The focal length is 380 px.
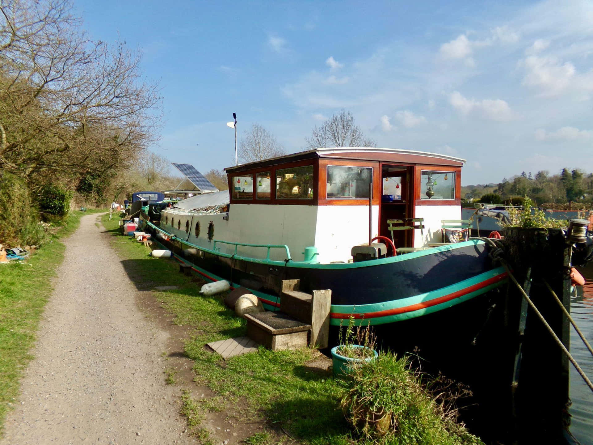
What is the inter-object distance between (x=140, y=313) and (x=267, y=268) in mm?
2490

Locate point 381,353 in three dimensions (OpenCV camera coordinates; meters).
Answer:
(0.85, 1.31, 3.80)

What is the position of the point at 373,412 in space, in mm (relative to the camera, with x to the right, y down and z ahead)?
(595, 1465, 2934)

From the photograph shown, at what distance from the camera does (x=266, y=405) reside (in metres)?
3.70

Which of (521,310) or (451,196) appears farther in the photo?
(451,196)

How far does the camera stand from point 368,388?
3.01 m

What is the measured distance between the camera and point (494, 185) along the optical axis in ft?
149

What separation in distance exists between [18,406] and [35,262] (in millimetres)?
7817

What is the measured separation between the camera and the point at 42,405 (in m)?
3.70

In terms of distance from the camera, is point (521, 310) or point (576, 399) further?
point (576, 399)

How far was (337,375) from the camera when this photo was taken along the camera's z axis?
407cm

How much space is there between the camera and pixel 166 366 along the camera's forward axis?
182 inches

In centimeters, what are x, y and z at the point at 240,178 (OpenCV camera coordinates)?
(-116, -91, 791)

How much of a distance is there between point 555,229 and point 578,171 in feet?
124

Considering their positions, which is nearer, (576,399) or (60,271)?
(576,399)

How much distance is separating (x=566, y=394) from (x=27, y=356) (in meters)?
6.66

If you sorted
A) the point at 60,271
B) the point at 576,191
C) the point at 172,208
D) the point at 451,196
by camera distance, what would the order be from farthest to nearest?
the point at 576,191
the point at 172,208
the point at 60,271
the point at 451,196

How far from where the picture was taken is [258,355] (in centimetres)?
475

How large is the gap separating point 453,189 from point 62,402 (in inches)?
251

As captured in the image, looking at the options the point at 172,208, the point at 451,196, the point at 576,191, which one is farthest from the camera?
the point at 576,191

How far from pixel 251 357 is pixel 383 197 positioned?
3892 mm

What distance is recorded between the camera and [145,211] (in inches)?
800

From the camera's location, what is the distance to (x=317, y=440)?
10.2 feet
